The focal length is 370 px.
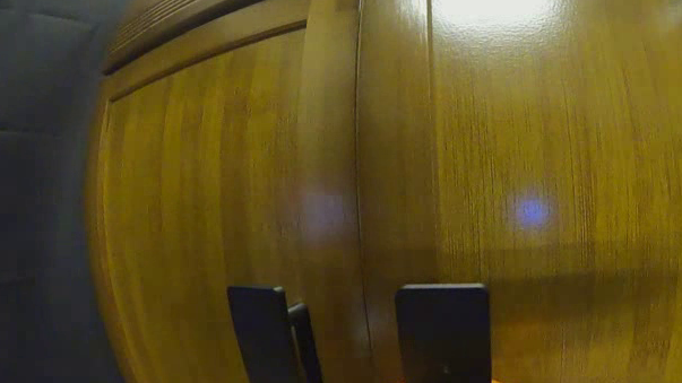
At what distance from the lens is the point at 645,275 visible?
3.97 inches

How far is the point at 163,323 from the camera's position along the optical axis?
0.760ft

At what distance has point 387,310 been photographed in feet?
0.485

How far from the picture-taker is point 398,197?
0.148 m

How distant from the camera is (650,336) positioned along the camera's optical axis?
9.6 centimetres

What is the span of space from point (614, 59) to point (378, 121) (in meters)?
0.107

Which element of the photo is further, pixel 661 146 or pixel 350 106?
pixel 350 106

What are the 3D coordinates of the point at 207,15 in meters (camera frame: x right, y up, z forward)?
(-0.108, 0.143, 0.223)

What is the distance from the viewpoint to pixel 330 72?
0.170 meters

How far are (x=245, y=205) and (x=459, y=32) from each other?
142mm

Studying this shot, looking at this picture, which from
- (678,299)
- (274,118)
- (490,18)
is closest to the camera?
(678,299)

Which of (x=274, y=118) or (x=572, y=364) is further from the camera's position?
(x=274, y=118)

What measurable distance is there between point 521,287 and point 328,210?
3.63 inches

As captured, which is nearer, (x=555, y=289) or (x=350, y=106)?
(x=555, y=289)

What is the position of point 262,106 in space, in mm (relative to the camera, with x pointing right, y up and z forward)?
(-44, 52, 190)

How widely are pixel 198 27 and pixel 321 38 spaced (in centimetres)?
12.1

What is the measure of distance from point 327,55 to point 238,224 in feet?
0.355

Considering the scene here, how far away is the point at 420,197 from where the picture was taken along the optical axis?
144 mm

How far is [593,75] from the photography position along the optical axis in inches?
4.53

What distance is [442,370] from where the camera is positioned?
0.101 m

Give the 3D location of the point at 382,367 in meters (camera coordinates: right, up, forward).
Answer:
(0.015, -0.091, 0.149)

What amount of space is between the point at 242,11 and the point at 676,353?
1.057 feet

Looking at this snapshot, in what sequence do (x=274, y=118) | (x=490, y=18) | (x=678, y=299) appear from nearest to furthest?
(x=678, y=299)
(x=490, y=18)
(x=274, y=118)
